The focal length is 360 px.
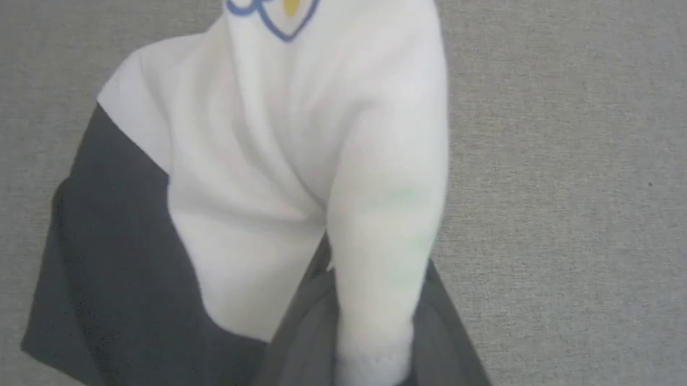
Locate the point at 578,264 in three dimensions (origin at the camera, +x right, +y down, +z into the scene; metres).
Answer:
(0.117, 0.036, 0.169)

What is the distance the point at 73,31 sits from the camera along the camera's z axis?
17.8 cm

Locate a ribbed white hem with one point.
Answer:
(372, 371)

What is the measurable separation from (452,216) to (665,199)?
123 mm

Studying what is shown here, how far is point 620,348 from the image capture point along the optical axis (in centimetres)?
16.1

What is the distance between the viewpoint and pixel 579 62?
200mm

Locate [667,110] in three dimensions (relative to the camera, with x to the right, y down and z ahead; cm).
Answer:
(19.2, -4.9, 19.7)

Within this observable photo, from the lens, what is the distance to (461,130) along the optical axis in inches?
7.09

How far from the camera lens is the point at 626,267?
0.17 m

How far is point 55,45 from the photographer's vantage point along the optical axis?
0.18 meters

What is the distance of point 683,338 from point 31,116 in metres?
0.33

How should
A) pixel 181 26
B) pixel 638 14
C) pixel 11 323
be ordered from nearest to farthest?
pixel 11 323, pixel 181 26, pixel 638 14

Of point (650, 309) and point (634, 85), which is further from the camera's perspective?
point (634, 85)

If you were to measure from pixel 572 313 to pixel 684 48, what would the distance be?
19.5cm

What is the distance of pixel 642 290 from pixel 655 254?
0.02 meters

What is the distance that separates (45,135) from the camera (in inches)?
6.48

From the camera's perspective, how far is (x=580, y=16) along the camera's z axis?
0.21 m

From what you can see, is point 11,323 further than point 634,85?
No
